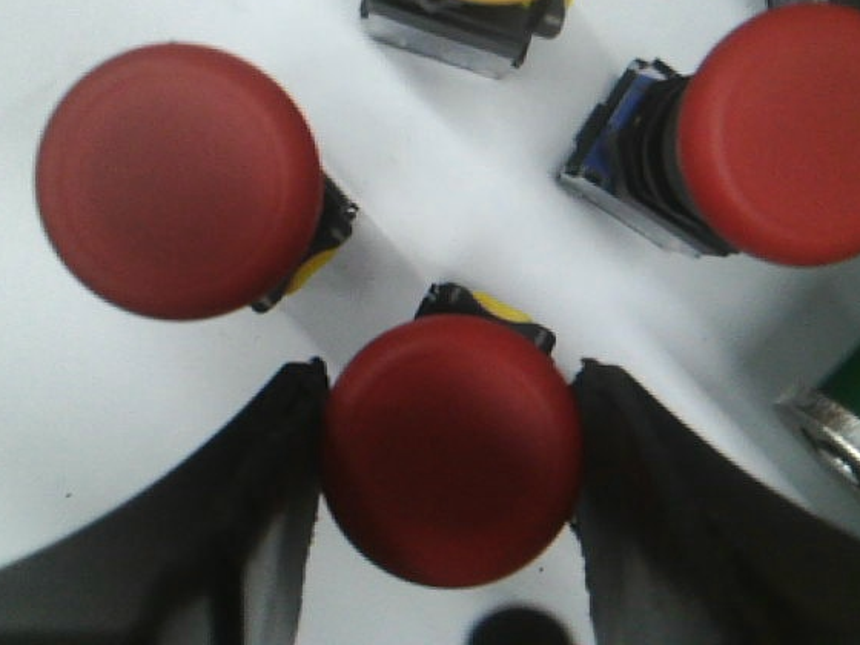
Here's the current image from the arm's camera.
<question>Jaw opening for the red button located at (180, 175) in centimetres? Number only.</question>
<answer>3.7</answer>
